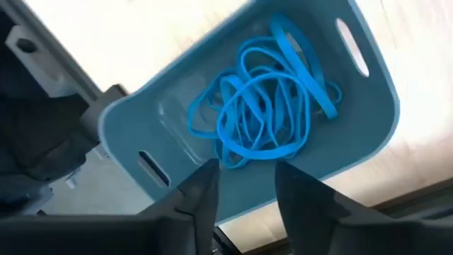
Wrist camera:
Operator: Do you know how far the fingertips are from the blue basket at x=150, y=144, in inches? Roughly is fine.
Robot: Around 4 in, I'd say.
